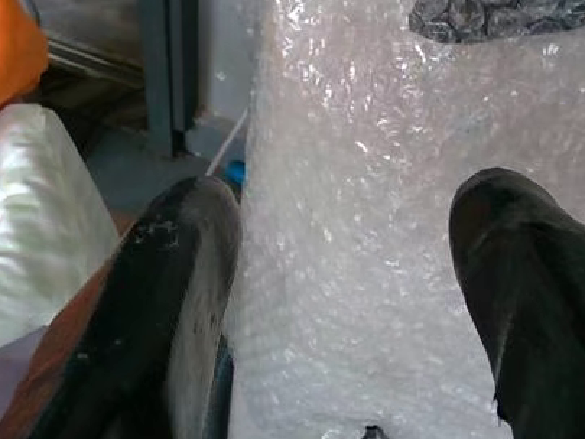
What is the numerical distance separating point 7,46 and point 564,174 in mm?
288

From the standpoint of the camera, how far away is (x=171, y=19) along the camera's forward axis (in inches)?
33.44

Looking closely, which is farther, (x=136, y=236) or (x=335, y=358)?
(x=335, y=358)

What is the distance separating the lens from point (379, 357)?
11.10 inches

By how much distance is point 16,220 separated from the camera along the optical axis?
0.938ft

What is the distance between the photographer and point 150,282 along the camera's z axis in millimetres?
68

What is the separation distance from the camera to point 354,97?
20.3 centimetres

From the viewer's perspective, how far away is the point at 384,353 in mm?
277

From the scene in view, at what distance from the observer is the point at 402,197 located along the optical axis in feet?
0.706

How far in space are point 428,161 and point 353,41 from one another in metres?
0.049

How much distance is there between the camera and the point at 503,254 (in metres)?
0.082

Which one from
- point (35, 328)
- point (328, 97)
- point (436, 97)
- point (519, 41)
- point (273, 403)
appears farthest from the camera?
point (273, 403)

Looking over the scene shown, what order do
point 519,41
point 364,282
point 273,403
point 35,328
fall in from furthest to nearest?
1. point 273,403
2. point 35,328
3. point 364,282
4. point 519,41

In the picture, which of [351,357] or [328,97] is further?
[351,357]

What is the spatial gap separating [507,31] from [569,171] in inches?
2.03

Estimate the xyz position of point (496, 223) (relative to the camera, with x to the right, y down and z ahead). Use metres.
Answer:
(0.031, 0.001, 0.088)

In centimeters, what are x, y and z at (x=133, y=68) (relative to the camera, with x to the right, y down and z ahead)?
(-28.4, -27.1, 103.7)

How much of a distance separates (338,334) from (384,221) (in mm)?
81

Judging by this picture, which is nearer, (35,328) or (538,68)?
(538,68)

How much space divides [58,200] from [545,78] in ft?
0.796

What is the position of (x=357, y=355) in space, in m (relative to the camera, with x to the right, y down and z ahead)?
(0.032, 0.066, 0.289)

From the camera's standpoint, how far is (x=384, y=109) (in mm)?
198

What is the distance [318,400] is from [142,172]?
28.22 inches
